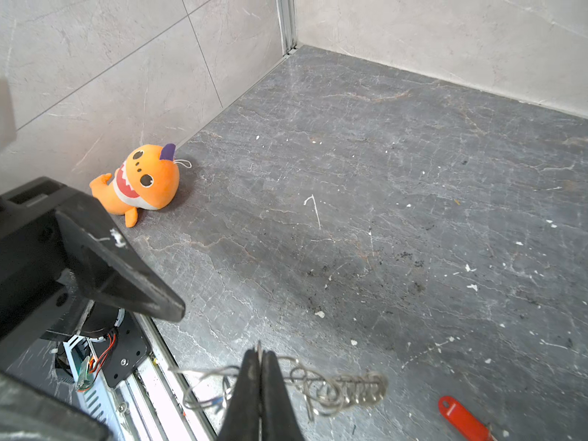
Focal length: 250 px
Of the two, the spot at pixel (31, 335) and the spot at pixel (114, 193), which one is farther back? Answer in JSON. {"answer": "spot at pixel (114, 193)"}
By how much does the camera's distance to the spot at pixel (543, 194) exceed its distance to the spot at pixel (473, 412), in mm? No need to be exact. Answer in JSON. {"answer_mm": 118}
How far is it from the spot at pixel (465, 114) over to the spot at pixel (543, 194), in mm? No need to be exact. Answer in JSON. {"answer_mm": 182}
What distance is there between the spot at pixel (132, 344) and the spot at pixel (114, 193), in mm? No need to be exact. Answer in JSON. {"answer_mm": 271}
